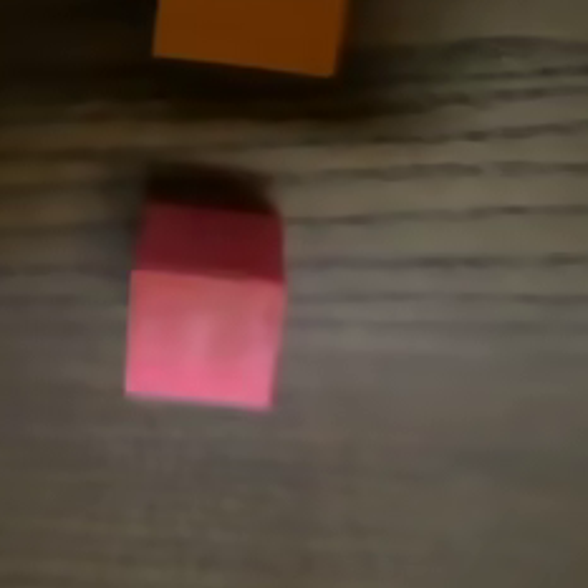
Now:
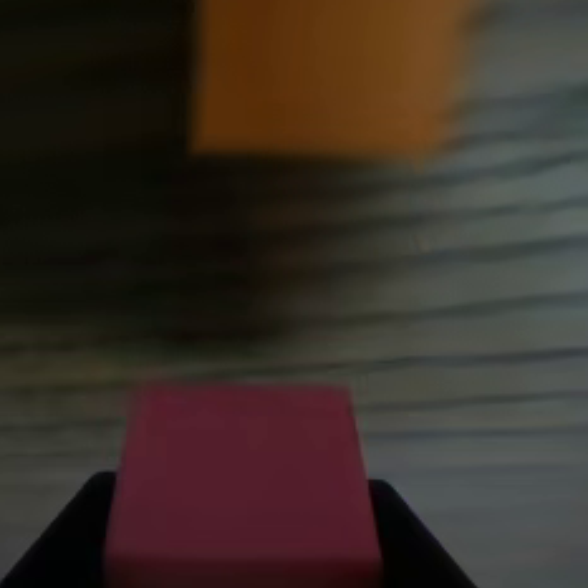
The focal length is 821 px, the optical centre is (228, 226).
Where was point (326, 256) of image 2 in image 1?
[252, 167]
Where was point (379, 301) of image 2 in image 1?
[294, 207]
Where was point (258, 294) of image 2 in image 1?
[197, 195]
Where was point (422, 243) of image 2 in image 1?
[328, 161]
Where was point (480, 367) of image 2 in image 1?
[373, 267]
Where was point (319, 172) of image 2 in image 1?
[248, 98]
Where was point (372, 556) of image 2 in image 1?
on the gripper
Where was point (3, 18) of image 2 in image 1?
out of view
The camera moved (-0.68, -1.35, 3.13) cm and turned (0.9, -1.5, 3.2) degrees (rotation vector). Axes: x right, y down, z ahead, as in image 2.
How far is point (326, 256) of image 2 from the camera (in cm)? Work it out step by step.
Same point in image 1: (252, 167)
Lens distortion: small
Without the rotation = (252, 167) rotated by (-0.9, 1.5, -3.2) degrees = (271, 178)
Disparity in y = 178 - 256 = -78 px
Pixels from centre = 178 - 226 = -48 px
Depth = (focal length * move down - pixels from centre * move ahead) / disparity = (821 * (-1.35) - (-48) * 3.13) / (-78) = (-1108.35 - (-150.24)) / (-78) = -958.11 / (-78) = 12.3 cm
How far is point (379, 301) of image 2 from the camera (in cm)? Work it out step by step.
Same point in image 1: (294, 207)
Lens distortion: small
Without the rotation = (294, 207) rotated by (-0.9, 1.5, -3.2) degrees = (315, 216)
Disparity in y = 216 - 301 = -85 px
Pixels from centre = 216 - 226 = -10 px
Depth = (focal length * move down - pixels from centre * move ahead) / disparity = (821 * (-1.35) - (-10) * 3.13) / (-85) = (-1108.35 - (-31.3)) / (-85) = -1077.05 / (-85) = 12.7 cm
